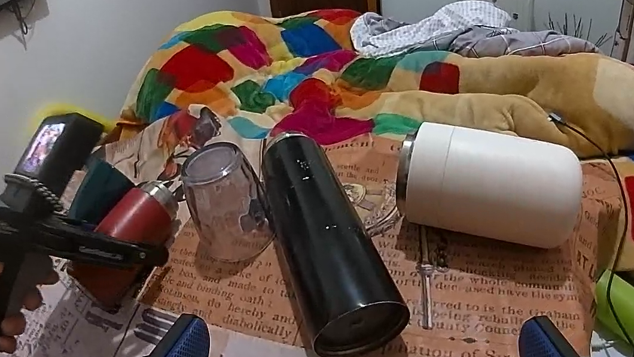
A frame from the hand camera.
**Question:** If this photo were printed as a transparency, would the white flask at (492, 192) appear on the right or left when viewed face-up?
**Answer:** right

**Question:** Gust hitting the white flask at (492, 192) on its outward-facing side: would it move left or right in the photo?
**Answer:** left

